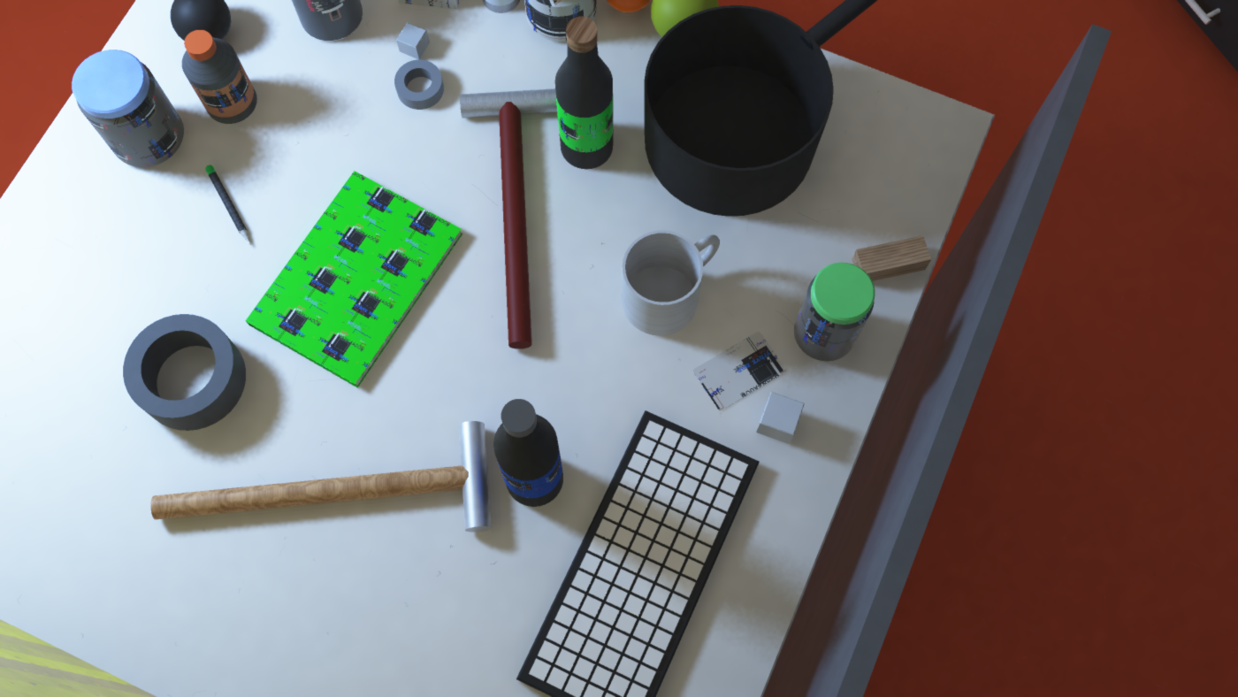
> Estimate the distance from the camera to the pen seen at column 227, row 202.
139 cm.
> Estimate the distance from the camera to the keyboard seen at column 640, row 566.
126 cm.
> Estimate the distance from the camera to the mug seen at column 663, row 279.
137 cm.
